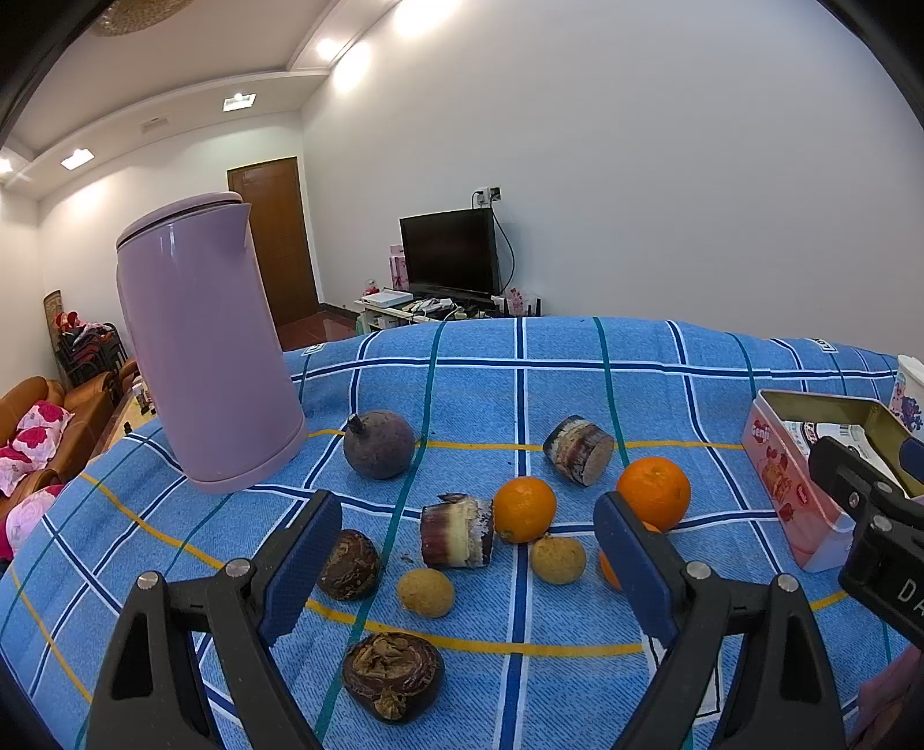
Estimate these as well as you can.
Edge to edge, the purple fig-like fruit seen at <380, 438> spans 5.0 cm.
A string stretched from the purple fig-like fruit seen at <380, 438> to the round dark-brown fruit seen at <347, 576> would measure 9.9 cm.
